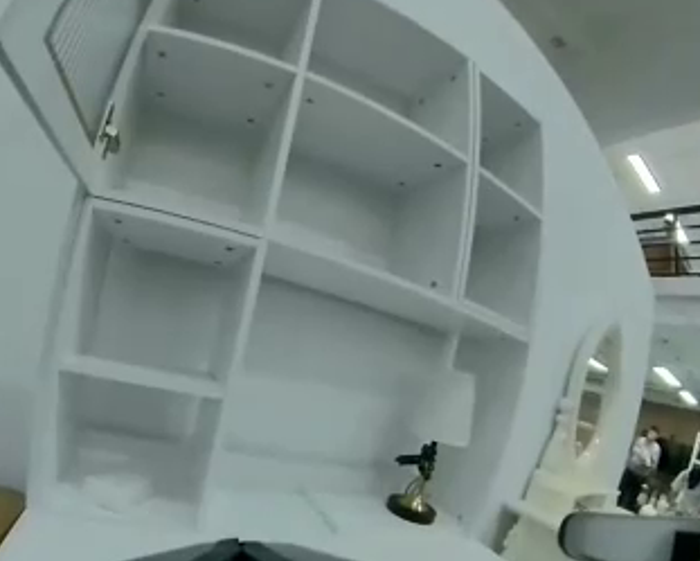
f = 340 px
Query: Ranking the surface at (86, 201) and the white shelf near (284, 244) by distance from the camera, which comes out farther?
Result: the white shelf near (284, 244)
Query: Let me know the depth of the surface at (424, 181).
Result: 92.4 cm
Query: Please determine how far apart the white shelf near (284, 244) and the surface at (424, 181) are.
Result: 50.8 cm
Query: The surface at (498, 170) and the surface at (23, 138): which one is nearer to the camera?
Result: the surface at (23, 138)
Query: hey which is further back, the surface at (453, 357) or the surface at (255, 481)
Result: the surface at (453, 357)
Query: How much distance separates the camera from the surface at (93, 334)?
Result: 56.1 cm
